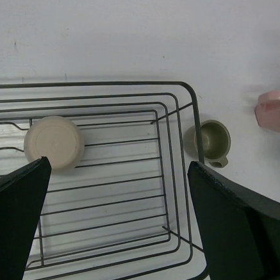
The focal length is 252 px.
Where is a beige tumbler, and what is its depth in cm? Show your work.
Position in the image: (54, 142)
Edges: (26, 133), (83, 153)
Span in pixels = sqrt((83 - 26)**2 + (153 - 133)**2) = 60 px
Actual span ~ 6.2 cm
Depth = focal length * actual span / span in pixels = 252 * 6.2 / 60 = 26.0 cm
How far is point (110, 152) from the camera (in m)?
0.403
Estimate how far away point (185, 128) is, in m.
0.444
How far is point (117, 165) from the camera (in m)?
0.404
